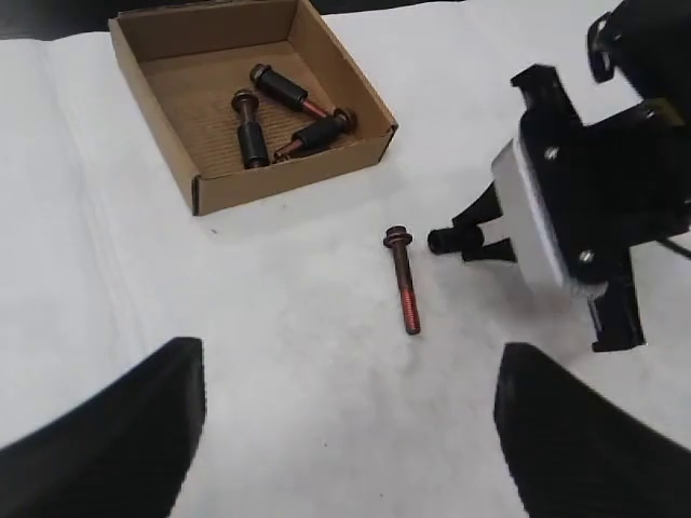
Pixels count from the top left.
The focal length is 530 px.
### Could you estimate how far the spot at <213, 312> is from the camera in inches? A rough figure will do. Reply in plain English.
The estimated depth of the spot at <213, 312> from the camera is 12 in.

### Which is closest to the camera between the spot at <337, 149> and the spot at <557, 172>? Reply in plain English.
Of the spot at <337, 149> and the spot at <557, 172>, the shallower in depth is the spot at <557, 172>.

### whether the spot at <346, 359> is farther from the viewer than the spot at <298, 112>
no

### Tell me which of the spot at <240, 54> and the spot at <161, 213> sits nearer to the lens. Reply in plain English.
Measured from the camera, the closer of the spot at <240, 54> and the spot at <161, 213> is the spot at <161, 213>.

